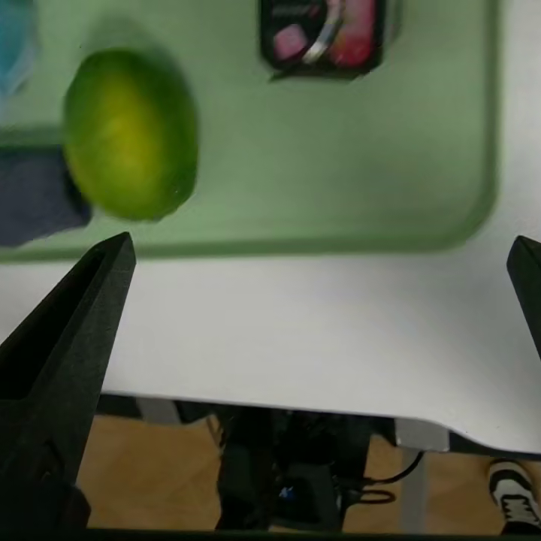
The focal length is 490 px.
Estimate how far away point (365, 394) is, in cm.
34.4
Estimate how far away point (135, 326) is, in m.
0.382
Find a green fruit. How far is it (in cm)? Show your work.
Location: (128, 104)
Opposite edges: (130, 50), (130, 219)
Apparent size = 219 - 50 = 169 px
True size ~ 8.0 cm
Depth = focal length * true size / apparent size = 490 * 8.0 / 169 = 23.2 cm
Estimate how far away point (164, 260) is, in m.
0.330
